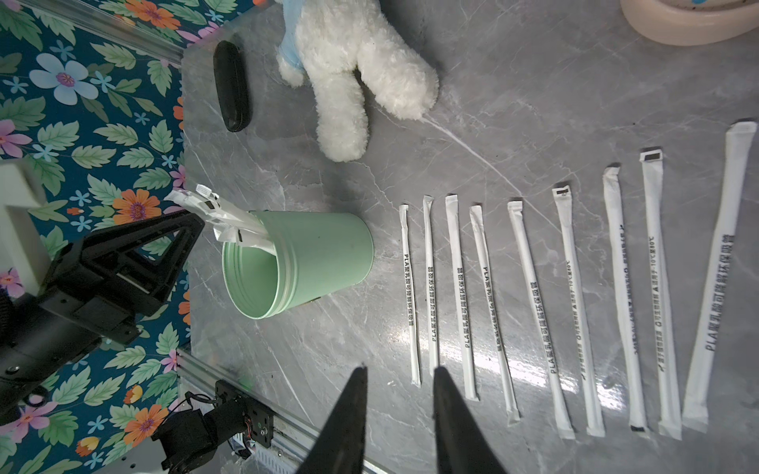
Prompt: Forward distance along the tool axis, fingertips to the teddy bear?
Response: 29.2 cm.

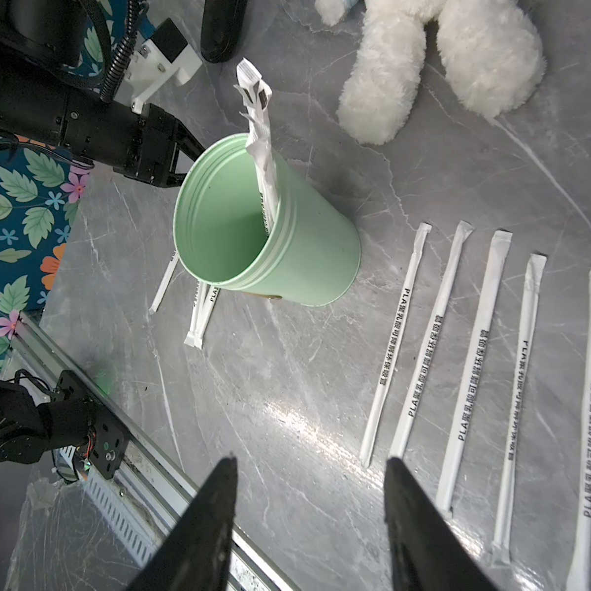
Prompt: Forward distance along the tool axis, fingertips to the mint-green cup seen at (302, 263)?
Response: 17.7 cm.

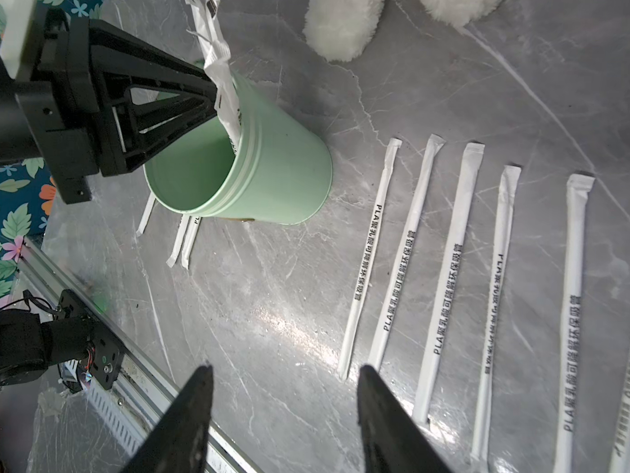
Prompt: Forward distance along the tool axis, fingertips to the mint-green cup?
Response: 15.7 cm.

